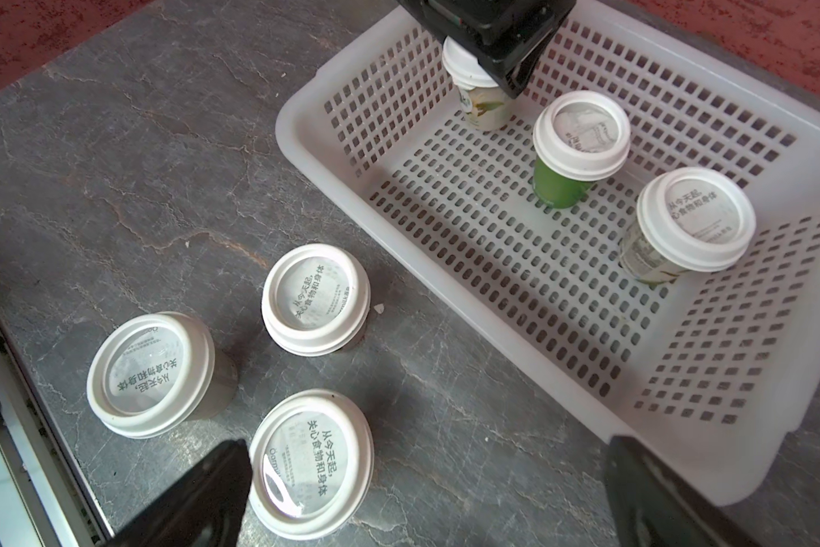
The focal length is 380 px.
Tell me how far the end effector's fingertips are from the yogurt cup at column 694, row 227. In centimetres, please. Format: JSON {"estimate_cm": 26.6}
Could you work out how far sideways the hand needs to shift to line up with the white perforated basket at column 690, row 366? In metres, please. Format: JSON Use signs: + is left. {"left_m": -0.179}
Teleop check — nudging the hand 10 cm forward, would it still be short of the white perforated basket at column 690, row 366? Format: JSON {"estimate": true}
